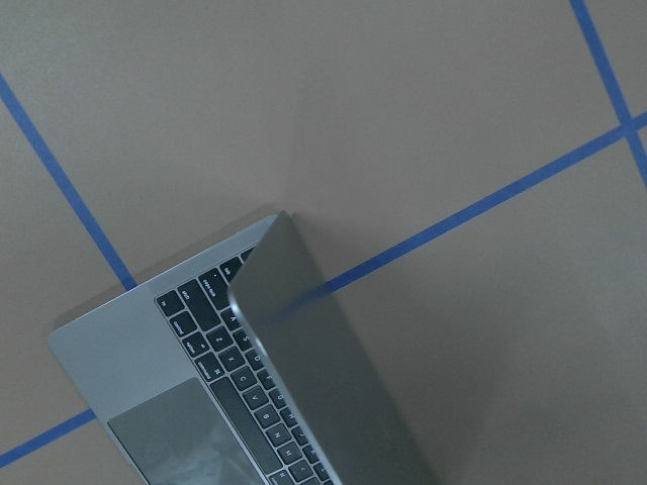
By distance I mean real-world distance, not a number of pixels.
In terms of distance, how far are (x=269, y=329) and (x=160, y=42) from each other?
0.824 feet

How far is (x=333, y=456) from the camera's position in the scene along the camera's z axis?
18.8 centimetres

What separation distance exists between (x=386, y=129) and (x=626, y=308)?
246mm

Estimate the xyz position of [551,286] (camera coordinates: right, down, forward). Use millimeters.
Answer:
(184, 34, 378)

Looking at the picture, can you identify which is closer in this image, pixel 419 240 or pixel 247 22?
pixel 247 22

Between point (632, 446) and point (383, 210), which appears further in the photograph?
point (632, 446)

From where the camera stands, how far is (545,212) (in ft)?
1.20

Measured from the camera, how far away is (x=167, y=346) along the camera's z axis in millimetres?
367

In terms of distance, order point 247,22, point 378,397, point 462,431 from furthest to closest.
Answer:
point 462,431
point 378,397
point 247,22

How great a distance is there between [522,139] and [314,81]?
162mm

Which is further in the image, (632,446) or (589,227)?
(632,446)

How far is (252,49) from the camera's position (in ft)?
1.11

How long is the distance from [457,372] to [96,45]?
1.223 ft

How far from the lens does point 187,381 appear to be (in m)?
0.37

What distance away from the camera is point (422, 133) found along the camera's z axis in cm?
35.3

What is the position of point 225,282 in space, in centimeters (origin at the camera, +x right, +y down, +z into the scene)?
(-7.5, 2.9, 36.0)

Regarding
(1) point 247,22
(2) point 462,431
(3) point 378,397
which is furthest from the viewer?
(2) point 462,431

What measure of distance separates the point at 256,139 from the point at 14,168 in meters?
0.18

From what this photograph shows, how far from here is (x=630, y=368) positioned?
1.288ft

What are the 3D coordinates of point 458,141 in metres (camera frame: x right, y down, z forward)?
(0.102, -0.078, 0.355)

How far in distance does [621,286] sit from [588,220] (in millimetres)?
63

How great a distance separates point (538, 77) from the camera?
13.68 inches

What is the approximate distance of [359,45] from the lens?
13.38 inches
